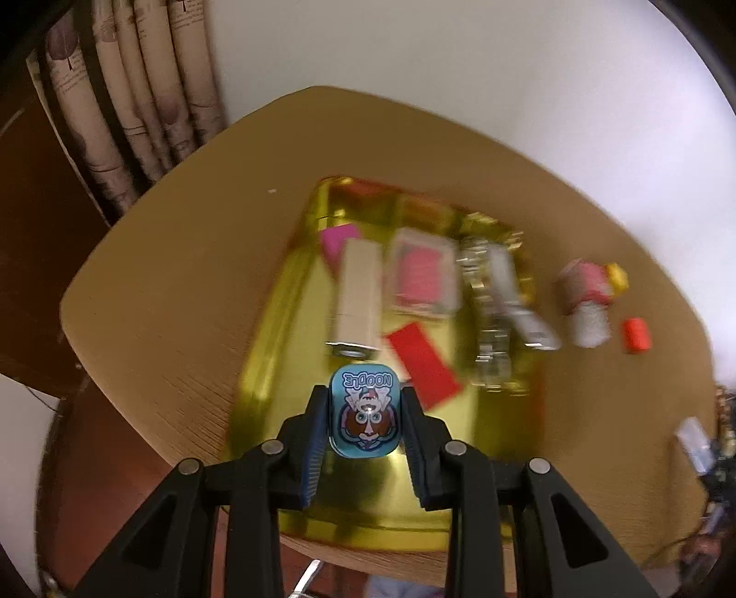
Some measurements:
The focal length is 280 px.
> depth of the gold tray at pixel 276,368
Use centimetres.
approx. 20.2 cm
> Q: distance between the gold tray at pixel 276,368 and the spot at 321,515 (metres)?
approx. 0.115 m
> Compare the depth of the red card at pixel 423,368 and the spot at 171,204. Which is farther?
the spot at 171,204
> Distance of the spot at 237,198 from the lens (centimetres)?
approx. 27.6 cm
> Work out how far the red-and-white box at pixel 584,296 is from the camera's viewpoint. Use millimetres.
approx. 234 mm
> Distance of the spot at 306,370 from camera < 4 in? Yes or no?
no
